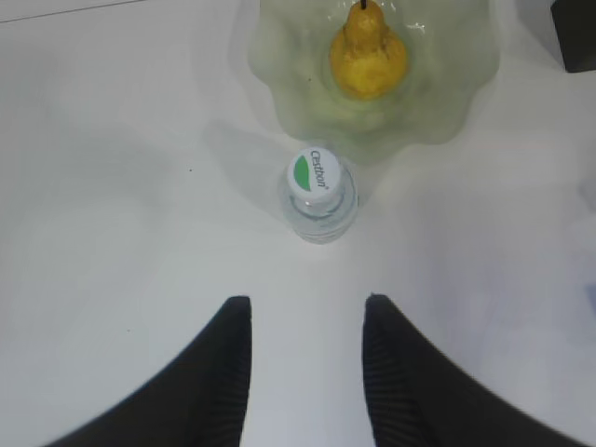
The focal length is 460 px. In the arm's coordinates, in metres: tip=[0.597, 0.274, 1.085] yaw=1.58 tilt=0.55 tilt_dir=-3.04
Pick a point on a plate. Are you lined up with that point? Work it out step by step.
Plate: at (280, 93)
Spot straight below the gripper: (320, 300)
Gap right in the picture ≈ -0.036 m
Gap up in the picture ≈ 0.190 m
Picture right, in the arm's axes = (cos(yaw), sin(yaw)) = (cos(1.58), sin(1.58)) = (-0.009, 1.000)
Picture up, in the arm's axes = (-sin(yaw), cos(yaw)) = (-1.000, -0.009)
Move = gap right × picture right + gap up × picture up = -0.036 × (-0.009, 1.000) + 0.190 × (-1.000, -0.009) = (-0.190, -0.038) m
Goal = tip + move = (0.597, 0.274) + (-0.190, -0.038) = (0.407, 0.236) m
Length of the move = √((-0.190)² + (-0.038)²) = 0.194 m
Lined up (within 0.02 m)? 0.194 ≥ 0.02, so no
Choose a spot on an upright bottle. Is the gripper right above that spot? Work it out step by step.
Upright bottle: at (318, 199)
Spot straight below the gripper: (320, 300)
Gap right in the picture ≈ 0.002 m
Gap up in the picture ≈ 0.061 m
Picture right, in the arm's axes = (cos(yaw), sin(yaw)) = (cos(1.58), sin(1.58)) = (-0.009, 1.000)
Picture up, in the arm's axes = (-sin(yaw), cos(yaw)) = (-1.000, -0.009)
Move = gap right × picture right + gap up × picture up = 0.002 × (-0.009, 1.000) + 0.061 × (-1.000, -0.009) = (-0.061, 0.001) m
Goal = tip + move = (0.597, 0.274) + (-0.061, 0.001) = (0.536, 0.275) m
Length of the move = √((-0.061)² + 0.001²) = 0.061 m
Lined up (within 0.02 m)? 0.061 ≥ 0.02, so no
